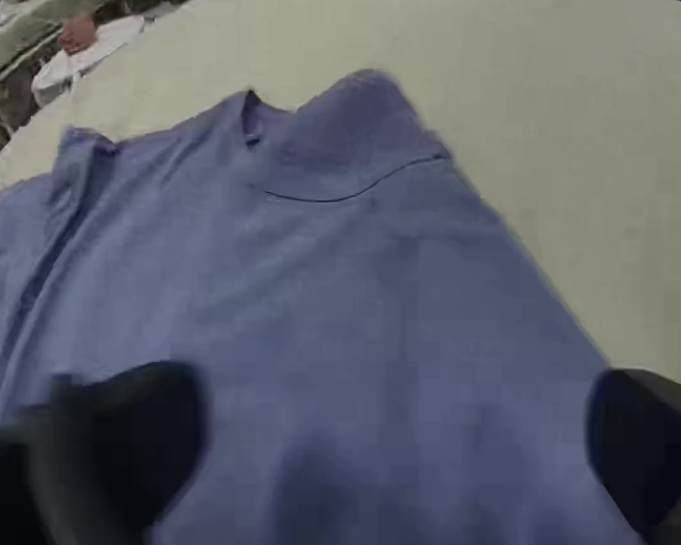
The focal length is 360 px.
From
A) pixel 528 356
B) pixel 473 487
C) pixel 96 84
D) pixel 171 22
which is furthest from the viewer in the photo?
pixel 171 22

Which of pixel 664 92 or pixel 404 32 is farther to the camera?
pixel 404 32

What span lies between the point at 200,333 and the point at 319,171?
0.373ft

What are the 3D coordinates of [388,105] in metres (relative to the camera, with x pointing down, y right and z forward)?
(-0.108, 0.030, 0.216)

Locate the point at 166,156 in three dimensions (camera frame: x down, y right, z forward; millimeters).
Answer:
(-80, -132, 244)

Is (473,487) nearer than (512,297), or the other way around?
(473,487)

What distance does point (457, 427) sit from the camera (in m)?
0.13

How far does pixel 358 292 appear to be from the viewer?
16.9 cm

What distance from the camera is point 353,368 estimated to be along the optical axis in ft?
0.49

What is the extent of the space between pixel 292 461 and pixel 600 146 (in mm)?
254

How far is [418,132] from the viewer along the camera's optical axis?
0.681 ft

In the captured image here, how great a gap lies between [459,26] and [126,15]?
5.338 ft

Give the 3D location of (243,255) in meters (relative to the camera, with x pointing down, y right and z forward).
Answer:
(-0.008, -0.051, 0.189)

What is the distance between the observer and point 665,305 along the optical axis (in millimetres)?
132

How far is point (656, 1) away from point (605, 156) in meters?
0.58

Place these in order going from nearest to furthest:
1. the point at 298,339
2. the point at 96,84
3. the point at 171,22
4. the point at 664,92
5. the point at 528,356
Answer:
the point at 528,356, the point at 298,339, the point at 664,92, the point at 96,84, the point at 171,22

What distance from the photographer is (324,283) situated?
0.571 ft

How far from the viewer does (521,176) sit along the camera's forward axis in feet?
0.62

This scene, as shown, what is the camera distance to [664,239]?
5.85 inches

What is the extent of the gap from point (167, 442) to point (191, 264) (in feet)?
0.42

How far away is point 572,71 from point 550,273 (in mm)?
223

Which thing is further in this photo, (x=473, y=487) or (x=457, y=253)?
(x=457, y=253)

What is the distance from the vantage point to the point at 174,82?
323mm
